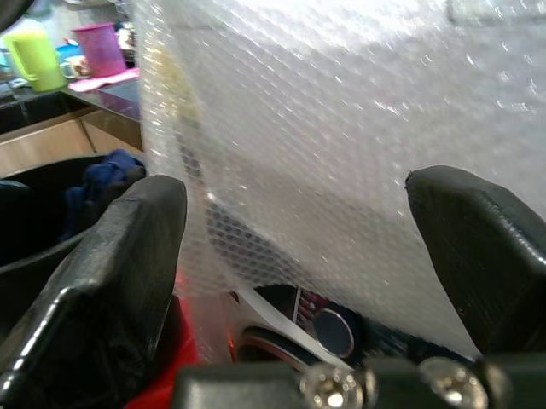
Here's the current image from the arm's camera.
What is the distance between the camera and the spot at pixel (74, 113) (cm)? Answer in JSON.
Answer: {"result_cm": 111.7}
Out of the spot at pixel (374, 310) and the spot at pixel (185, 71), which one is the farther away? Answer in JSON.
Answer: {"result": "spot at pixel (185, 71)"}
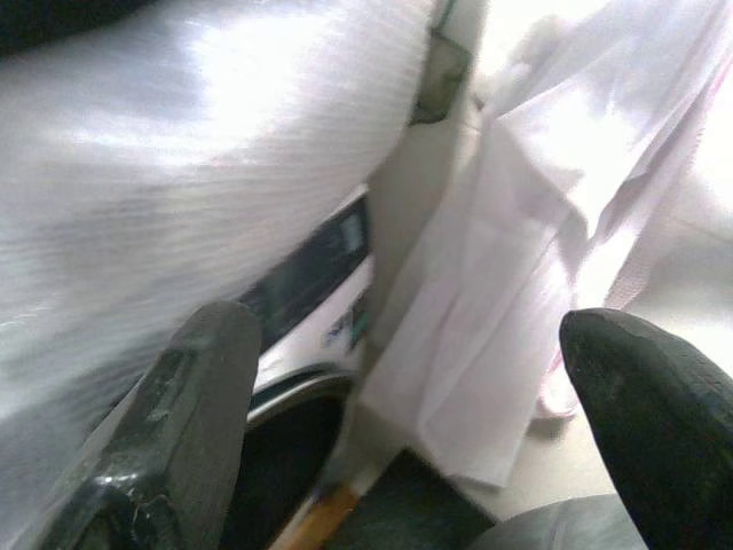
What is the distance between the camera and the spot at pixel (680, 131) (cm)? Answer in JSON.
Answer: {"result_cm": 32.5}
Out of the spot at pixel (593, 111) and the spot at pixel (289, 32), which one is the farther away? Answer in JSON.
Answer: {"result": "spot at pixel (593, 111)"}
